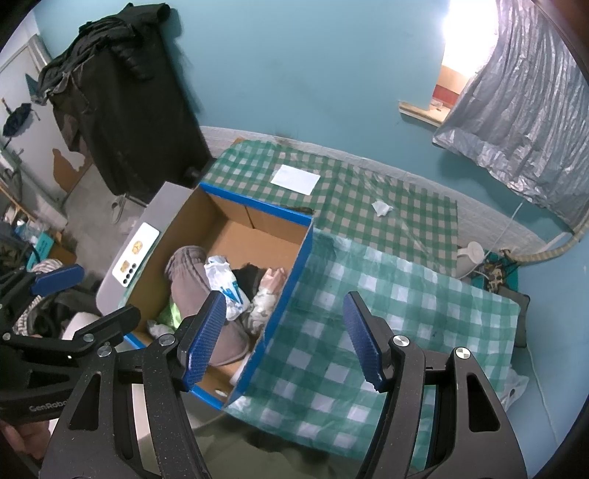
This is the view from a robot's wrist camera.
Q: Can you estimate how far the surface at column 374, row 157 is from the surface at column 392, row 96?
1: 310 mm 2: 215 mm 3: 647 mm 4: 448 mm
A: 1
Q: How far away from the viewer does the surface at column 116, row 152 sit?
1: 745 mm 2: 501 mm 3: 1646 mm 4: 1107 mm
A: 1
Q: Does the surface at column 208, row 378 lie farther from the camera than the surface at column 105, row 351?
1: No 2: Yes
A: 2
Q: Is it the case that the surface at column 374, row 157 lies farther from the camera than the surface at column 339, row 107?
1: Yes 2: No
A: 1
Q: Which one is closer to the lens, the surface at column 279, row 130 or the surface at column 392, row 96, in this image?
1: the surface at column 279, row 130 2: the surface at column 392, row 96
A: 2
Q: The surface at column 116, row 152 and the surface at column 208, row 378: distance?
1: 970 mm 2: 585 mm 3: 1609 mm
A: 1
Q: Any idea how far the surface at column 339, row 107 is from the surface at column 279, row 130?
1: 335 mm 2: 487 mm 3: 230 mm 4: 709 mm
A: 1
